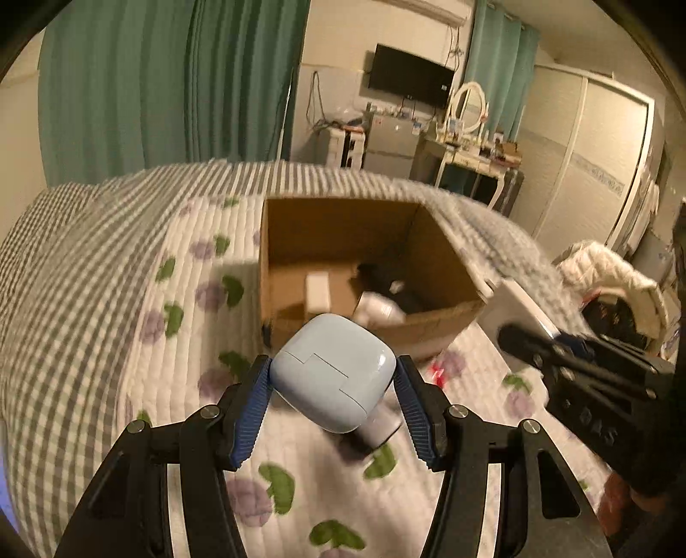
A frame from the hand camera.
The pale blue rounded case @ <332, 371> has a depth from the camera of 101 millimeters.
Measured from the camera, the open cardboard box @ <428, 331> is 230 millimeters away.
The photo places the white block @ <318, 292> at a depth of 287 millimeters.
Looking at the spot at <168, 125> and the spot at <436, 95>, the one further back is the spot at <436, 95>.
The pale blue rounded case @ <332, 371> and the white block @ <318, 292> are 188 millimeters apart.
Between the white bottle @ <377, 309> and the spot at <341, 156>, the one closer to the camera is the white bottle @ <377, 309>.
